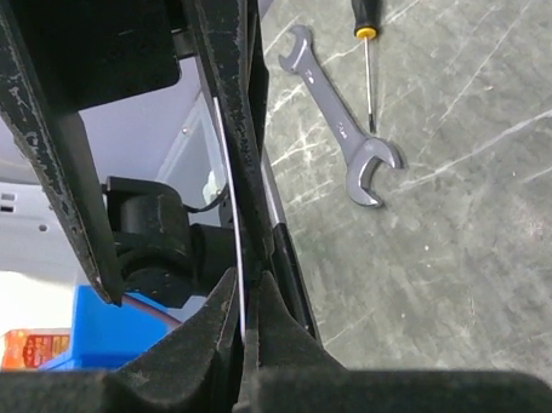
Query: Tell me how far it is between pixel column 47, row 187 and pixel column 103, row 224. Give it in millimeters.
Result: 20 millimeters
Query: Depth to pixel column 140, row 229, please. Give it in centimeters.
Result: 38.5 centimeters
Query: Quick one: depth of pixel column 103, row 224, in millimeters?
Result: 142 millimeters
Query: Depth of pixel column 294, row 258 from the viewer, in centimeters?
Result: 44.1 centimeters
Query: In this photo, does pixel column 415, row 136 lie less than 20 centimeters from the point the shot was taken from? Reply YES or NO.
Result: NO
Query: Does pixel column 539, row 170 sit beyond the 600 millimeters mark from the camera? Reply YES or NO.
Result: NO
